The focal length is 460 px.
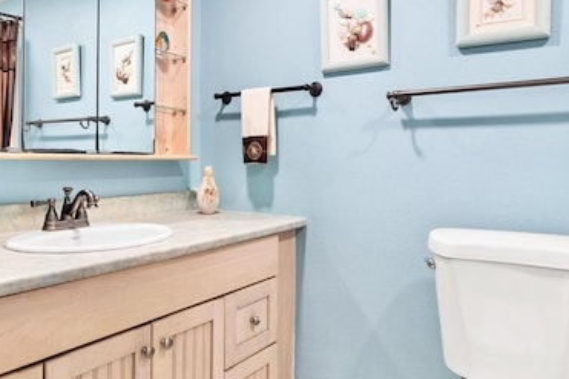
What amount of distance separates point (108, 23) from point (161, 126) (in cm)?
48

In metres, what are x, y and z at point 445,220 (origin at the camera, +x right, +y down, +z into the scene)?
(0.56, 0.10, 1.65)

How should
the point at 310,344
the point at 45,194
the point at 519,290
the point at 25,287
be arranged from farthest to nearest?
1. the point at 310,344
2. the point at 45,194
3. the point at 519,290
4. the point at 25,287

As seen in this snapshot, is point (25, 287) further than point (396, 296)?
No

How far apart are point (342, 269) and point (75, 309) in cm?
107

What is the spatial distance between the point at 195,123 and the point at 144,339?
121cm

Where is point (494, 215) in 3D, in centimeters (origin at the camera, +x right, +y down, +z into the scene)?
(69, 8, 157)

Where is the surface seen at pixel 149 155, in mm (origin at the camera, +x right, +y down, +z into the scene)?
(-568, -144, 1894)

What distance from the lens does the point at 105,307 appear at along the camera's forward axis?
1.16 metres

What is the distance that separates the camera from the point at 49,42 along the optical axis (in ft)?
5.00

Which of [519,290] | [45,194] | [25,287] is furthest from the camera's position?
[45,194]

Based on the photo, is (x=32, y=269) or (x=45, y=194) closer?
(x=32, y=269)

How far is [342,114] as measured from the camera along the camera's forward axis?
1.83 metres

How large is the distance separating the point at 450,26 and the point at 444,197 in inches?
23.5

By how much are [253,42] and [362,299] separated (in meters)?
1.20

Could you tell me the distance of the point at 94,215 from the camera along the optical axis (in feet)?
5.71

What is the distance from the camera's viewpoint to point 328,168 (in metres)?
1.88

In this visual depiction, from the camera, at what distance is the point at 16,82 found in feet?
4.75

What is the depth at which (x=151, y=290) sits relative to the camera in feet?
4.19

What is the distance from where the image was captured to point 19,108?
4.79ft

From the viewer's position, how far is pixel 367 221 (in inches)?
71.0

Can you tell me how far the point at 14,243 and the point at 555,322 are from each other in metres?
1.48

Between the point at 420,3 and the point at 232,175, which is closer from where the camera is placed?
the point at 420,3
